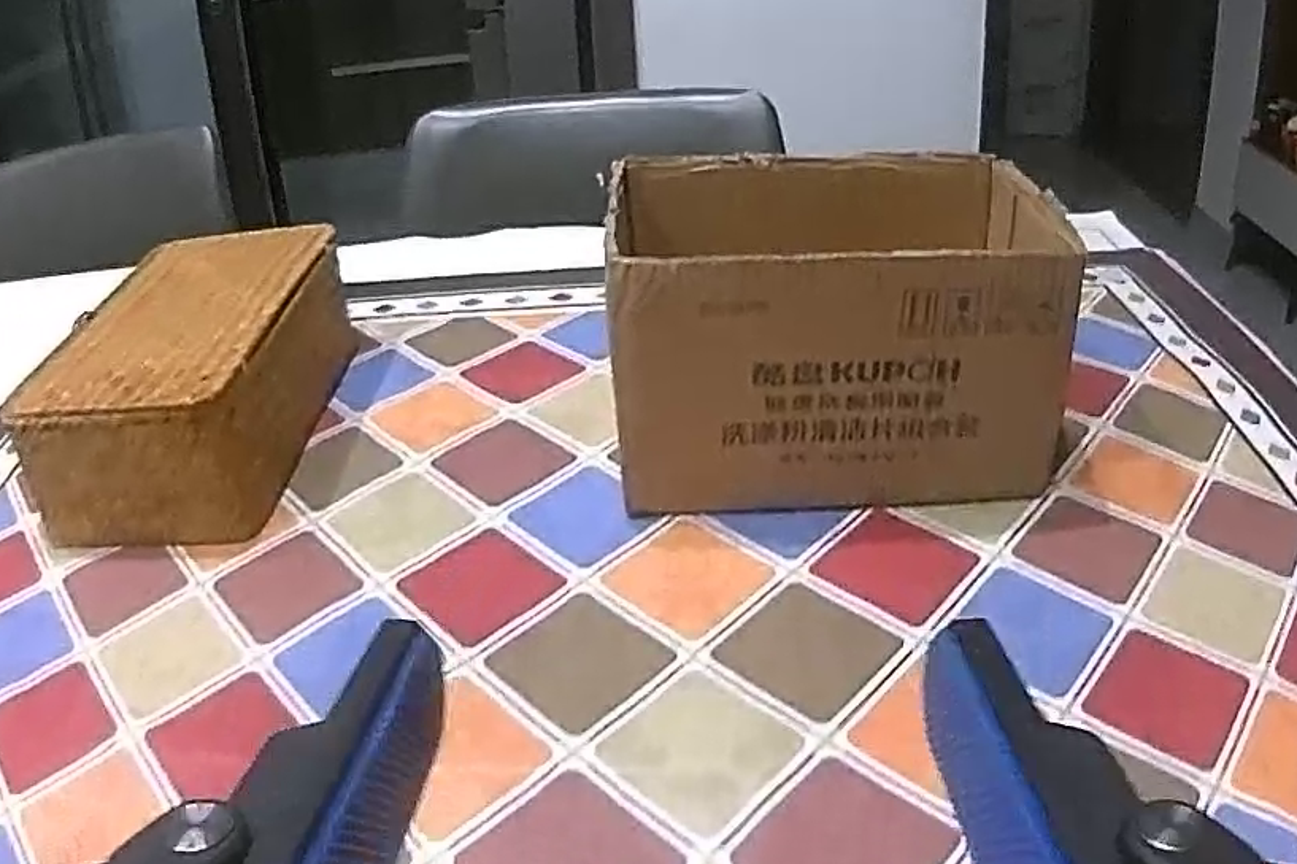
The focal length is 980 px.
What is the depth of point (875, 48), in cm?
154.1
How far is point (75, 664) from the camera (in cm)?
41.8
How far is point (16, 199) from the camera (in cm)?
93.2
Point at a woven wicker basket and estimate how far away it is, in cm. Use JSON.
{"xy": [180, 389], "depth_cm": 47.3}
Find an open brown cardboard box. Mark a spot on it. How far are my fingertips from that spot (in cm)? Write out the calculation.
Where the fingertips would meet: pixel (680, 641), depth ≈ 13.1 cm
Open brown cardboard box: pixel (839, 342), depth ≈ 46.0 cm
Forward = object depth - fingertip depth = 46.0 - 13.1 = 32.9 cm
Right of the fingertips ≈ 7.4 cm
Down from the fingertips ≈ -5.6 cm
Total distance = √(forward² + right² + down²) = √(32.9² + 7.4² + (-5.6)²) = 34.2 cm
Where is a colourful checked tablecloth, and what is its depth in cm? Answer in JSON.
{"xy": [696, 739], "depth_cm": 38.8}
